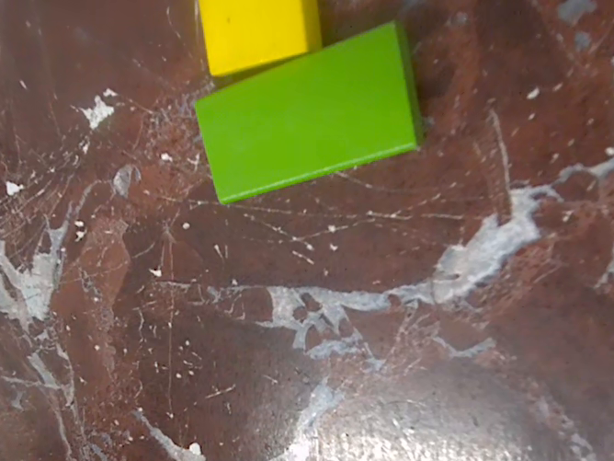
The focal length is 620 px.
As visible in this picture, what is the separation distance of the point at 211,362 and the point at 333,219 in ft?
0.220

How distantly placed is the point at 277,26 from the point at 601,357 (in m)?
0.123

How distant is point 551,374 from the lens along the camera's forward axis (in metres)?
0.184

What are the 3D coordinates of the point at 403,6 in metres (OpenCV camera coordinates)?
(0.024, -0.054, 0.181)

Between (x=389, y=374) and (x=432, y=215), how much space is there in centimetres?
4.9

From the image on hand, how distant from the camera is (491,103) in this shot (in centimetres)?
17.8

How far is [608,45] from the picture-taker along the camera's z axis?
16.9 centimetres

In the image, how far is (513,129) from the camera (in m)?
0.178

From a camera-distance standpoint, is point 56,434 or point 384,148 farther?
point 56,434

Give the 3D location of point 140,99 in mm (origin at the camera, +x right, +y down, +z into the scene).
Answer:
(-56, -39, 211)

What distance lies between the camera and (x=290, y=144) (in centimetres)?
18.1

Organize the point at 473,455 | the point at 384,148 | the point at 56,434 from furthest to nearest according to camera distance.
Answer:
the point at 56,434 → the point at 473,455 → the point at 384,148

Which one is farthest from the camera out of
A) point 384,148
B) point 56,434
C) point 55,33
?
point 56,434

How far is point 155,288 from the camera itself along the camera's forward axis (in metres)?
0.221

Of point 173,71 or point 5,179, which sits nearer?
point 173,71

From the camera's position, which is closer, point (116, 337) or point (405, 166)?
point (405, 166)

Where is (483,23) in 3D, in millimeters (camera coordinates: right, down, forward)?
(44, -48, 176)

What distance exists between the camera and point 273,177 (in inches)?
7.27

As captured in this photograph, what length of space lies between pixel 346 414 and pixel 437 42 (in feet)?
0.355

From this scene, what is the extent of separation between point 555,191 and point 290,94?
75mm

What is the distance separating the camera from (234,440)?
222mm

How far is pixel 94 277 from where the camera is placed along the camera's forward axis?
0.230 meters

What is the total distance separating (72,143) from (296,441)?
12.8 centimetres
